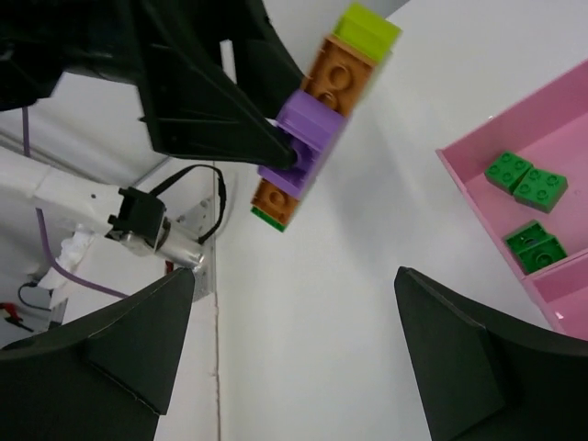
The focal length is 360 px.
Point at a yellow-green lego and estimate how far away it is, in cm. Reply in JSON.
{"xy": [360, 28], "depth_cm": 19.2}
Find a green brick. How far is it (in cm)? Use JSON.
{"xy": [509, 169], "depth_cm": 35.9}
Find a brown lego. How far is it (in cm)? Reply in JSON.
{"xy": [340, 73], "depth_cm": 19.8}
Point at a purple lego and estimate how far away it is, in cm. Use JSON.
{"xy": [305, 118], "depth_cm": 20.1}
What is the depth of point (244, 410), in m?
0.45
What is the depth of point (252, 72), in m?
0.25
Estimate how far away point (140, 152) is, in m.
0.89
